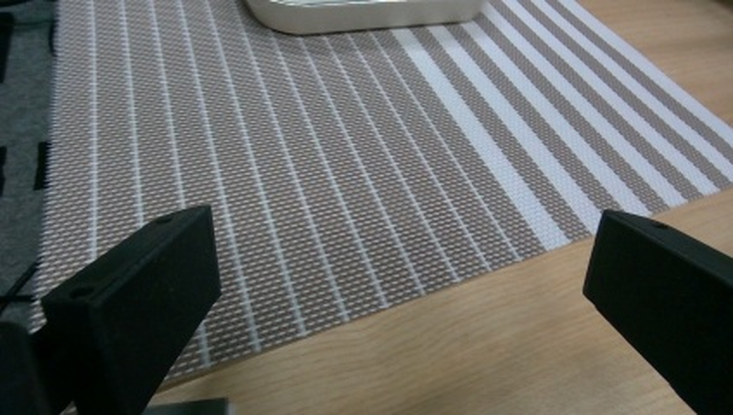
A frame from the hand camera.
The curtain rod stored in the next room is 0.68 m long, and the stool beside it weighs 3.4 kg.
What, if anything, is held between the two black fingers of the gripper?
Nothing at all.
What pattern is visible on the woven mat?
The mat has a pattern of greyish-brown and white stripes, with thin lines on one side and broad bands on the other.
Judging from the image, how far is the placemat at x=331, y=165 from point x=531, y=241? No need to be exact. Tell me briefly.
About 3 inches, straight-line.
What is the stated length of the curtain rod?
The curtain rod is stated to be 0.68 m long.
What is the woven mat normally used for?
It is normally used to protect a table surface beneath dishes and other tableware.
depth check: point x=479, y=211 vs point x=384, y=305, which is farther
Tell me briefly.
Looks like point x=479, y=211.
